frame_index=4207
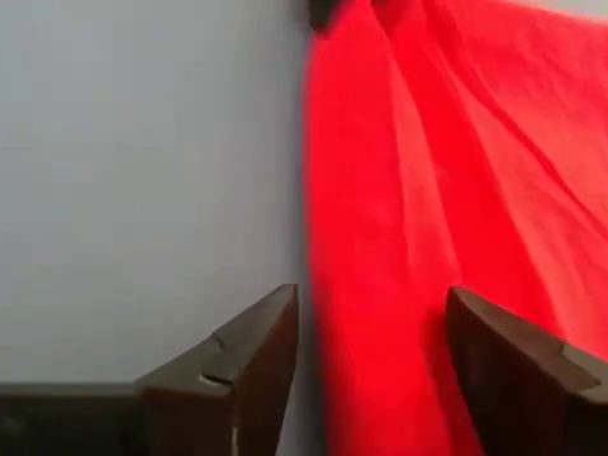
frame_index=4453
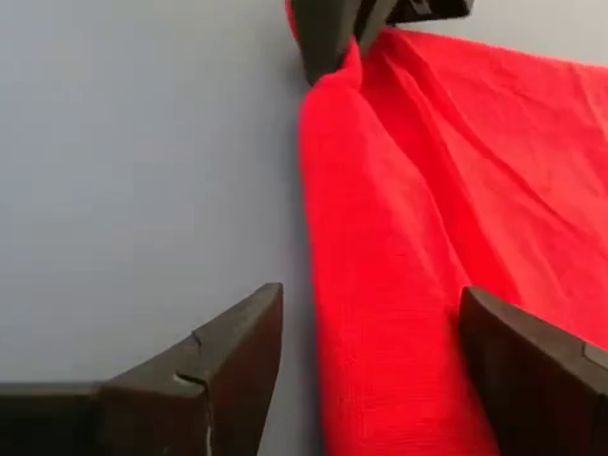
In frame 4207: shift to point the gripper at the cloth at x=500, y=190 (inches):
right: 2.0 and up: 0.6
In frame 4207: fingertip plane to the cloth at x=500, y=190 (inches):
2.1
